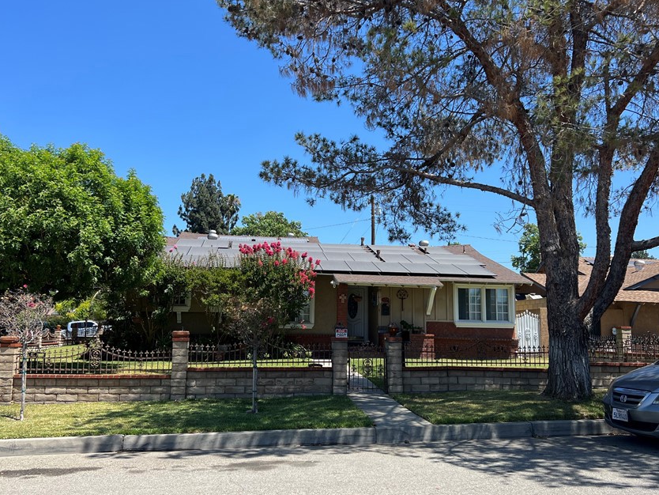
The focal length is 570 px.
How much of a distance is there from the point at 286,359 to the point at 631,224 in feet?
23.4

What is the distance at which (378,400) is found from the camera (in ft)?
36.3

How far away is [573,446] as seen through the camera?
8.11 m

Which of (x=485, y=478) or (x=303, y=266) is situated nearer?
(x=485, y=478)

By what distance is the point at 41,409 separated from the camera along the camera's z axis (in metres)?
10.3

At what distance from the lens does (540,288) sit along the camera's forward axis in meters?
13.8

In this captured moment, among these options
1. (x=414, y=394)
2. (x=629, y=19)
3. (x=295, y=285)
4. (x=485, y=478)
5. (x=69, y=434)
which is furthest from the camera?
(x=295, y=285)

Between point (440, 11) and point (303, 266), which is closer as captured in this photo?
point (440, 11)

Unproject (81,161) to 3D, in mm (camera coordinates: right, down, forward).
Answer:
(-5987, -2070, 13619)

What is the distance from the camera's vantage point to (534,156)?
10640 mm

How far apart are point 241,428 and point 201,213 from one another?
45805 millimetres

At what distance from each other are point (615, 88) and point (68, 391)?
11.4 meters

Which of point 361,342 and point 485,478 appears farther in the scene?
point 361,342

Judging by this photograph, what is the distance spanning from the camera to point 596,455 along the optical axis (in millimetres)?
7506

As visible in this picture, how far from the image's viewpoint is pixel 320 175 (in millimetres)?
11221

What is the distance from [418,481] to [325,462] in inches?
57.1

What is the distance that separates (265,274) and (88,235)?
5.45m

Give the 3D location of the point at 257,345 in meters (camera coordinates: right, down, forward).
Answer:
(-1.26, 1.73, 9.95)

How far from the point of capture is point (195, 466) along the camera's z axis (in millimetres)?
7069

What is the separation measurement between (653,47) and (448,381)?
7.28 m

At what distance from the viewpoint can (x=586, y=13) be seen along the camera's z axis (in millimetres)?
10007

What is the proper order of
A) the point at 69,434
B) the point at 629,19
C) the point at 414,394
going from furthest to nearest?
the point at 414,394, the point at 629,19, the point at 69,434

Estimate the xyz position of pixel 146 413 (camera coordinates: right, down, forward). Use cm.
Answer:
(-318, 289, 980)
